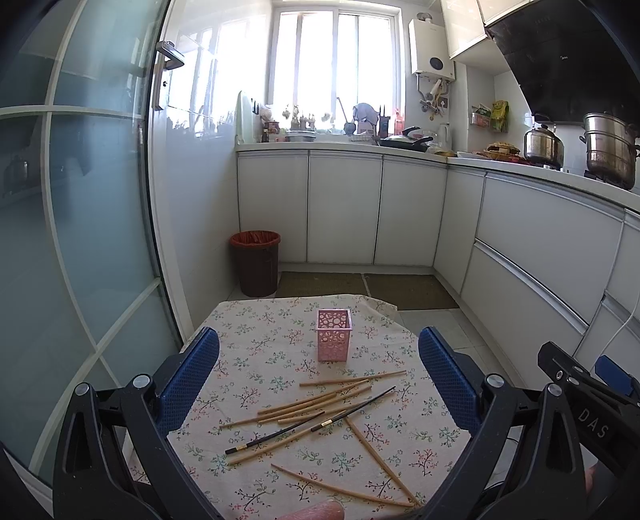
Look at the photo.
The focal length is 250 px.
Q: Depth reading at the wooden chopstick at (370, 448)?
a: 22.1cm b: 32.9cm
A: b
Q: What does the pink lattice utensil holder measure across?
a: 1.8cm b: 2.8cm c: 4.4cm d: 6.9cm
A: d
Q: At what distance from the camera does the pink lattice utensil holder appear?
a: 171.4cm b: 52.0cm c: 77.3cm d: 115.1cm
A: b
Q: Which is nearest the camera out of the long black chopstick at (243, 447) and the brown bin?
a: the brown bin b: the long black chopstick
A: b
